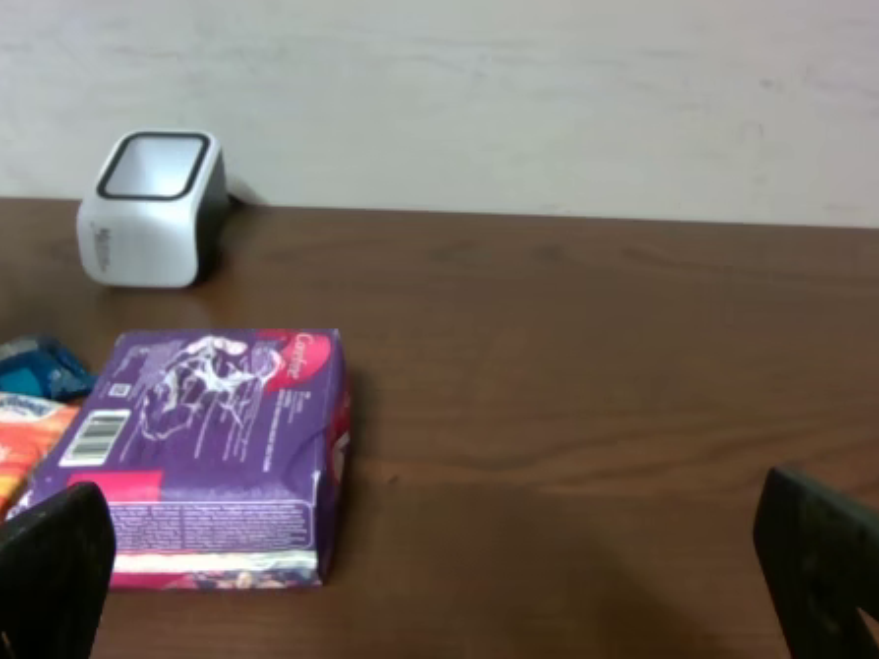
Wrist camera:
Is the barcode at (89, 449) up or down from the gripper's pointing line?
Go down.
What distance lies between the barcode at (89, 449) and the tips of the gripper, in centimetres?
About 21.4 centimeters from the barcode at (89, 449).
